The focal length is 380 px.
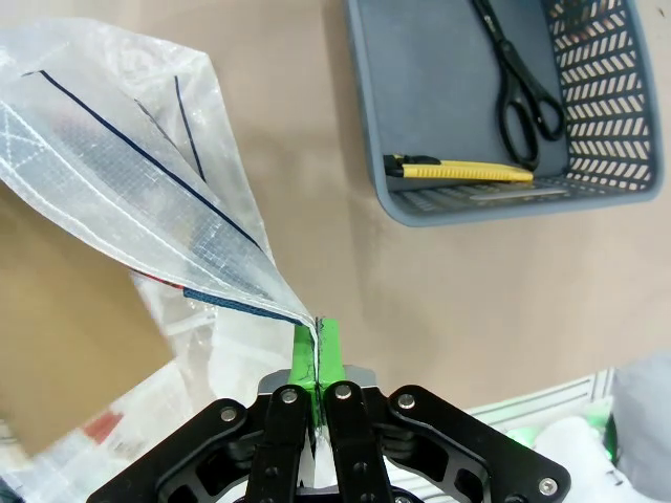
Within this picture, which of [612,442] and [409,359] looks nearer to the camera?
[409,359]

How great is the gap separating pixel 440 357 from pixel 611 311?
228 millimetres

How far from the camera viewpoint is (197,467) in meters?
0.09

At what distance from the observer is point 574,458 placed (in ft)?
1.65

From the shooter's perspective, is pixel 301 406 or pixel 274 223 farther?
pixel 274 223

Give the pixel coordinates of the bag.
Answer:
(126, 158)

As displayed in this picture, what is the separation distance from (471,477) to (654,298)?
47.8cm

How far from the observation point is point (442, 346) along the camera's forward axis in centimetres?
36.9

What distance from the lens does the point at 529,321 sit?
1.205 ft

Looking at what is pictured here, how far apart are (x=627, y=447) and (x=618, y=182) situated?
574 millimetres

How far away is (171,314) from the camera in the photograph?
0.34m

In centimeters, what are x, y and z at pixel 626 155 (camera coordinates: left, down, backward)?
(-24.4, -8.7, -24.4)

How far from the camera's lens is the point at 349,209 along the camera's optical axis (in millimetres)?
336

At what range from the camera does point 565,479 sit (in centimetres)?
6.5

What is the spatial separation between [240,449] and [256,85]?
308mm

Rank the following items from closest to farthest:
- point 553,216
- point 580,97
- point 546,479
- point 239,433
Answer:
point 546,479 < point 239,433 < point 580,97 < point 553,216

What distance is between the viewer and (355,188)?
0.33 meters

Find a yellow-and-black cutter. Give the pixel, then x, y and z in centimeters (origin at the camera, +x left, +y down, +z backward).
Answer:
(462, 171), at (-11.0, -7.6, -31.2)

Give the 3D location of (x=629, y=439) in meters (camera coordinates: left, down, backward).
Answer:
(-0.549, 0.338, -0.497)
